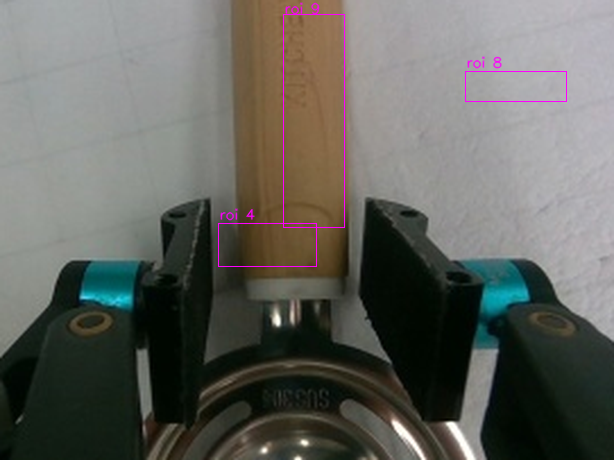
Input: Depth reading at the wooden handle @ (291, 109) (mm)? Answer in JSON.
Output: {"answer_mm": 96}
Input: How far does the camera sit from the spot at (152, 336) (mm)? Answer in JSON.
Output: {"answer_mm": 65}
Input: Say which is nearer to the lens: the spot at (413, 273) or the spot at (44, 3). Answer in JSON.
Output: {"answer": "spot at (413, 273)"}
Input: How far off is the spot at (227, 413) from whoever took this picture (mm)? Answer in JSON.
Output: {"answer_mm": 84}
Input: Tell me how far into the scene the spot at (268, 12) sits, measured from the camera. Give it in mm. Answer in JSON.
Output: {"answer_mm": 96}
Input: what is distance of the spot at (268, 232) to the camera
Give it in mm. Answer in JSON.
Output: {"answer_mm": 91}
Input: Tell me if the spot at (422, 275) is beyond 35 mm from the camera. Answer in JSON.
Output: {"answer": true}
